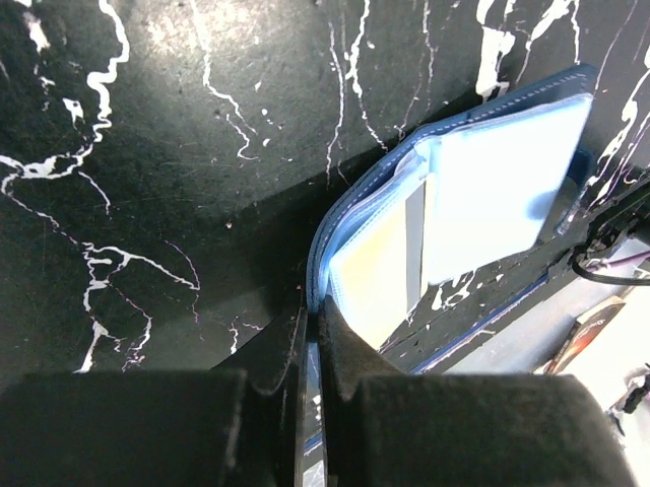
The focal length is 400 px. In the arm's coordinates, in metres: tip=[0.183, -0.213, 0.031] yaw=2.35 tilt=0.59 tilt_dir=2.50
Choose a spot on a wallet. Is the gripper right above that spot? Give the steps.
Wallet: at (459, 198)
Where the gripper would land: (291, 270)
Gap right in the image ≈ 0.071 m
Gap up in the image ≈ 0.017 m
Image right, in the arm's axes = (cos(yaw), sin(yaw)) = (cos(2.35), sin(2.35)) = (-0.703, 0.711)
Image up, in the arm's axes = (-sin(yaw), cos(yaw)) = (-0.711, -0.703)
Move = gap right × image right + gap up × image up = 0.071 × (-0.703, 0.711) + 0.017 × (-0.711, -0.703) = (-0.062, 0.039) m
Target = tip + move = (0.183, -0.213) + (-0.062, 0.039) = (0.121, -0.174) m
Length of the move = √((-0.062)² + 0.039²) = 0.073 m
Lined up (within 0.02 m)? 0.073 ≥ 0.02, so no
